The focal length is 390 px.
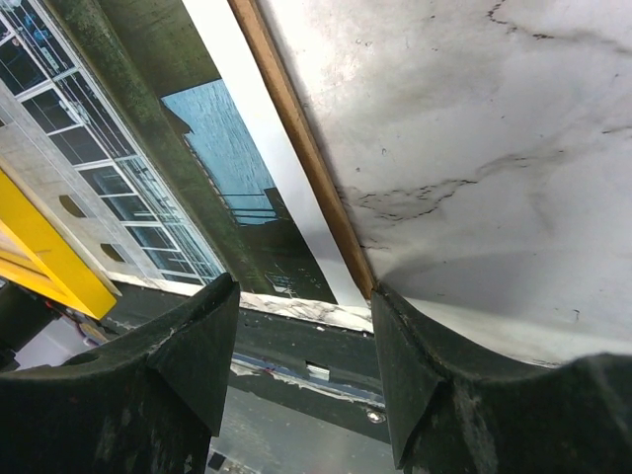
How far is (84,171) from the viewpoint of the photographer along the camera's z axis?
0.617ft

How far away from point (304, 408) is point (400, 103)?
25.9cm

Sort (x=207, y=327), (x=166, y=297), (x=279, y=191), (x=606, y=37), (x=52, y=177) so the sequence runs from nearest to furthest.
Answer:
(x=606, y=37), (x=207, y=327), (x=279, y=191), (x=52, y=177), (x=166, y=297)

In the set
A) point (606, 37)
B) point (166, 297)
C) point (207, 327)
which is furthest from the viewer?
point (166, 297)

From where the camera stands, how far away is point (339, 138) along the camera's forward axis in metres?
0.111

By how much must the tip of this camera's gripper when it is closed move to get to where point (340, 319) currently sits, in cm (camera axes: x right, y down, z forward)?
(1.6, 1.8, 3.1)

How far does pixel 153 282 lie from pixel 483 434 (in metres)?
0.242

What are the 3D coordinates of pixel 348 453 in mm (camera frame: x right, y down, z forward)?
(25, 182, 327)

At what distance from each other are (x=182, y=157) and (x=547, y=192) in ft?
0.394

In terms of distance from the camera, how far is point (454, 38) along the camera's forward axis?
80 millimetres

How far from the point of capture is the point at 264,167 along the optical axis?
0.421 feet

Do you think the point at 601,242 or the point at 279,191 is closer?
the point at 601,242

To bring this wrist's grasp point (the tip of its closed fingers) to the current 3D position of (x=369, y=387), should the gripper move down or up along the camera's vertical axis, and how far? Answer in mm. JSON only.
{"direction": "down", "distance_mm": 63}

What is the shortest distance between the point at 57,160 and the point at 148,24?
0.395 feet

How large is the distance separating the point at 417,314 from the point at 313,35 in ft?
0.252

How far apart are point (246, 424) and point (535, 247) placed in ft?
1.368

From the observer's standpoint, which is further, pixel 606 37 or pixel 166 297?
pixel 166 297

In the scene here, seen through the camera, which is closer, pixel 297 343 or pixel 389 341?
pixel 389 341

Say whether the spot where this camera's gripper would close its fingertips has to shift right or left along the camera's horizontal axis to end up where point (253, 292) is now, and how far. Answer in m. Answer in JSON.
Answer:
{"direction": "left", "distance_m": 0.028}

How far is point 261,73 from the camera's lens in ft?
0.343

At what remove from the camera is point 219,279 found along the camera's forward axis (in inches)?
5.59

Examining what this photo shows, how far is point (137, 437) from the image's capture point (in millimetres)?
68

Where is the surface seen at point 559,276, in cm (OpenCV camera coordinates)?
(6.9, 1.1, 10.9)

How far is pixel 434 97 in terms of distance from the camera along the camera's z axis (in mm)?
91

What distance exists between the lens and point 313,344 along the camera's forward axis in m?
0.213

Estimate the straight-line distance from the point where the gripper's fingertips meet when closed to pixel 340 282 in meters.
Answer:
0.016

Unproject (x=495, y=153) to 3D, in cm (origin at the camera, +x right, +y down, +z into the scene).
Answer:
(4.3, -2.1, 9.4)
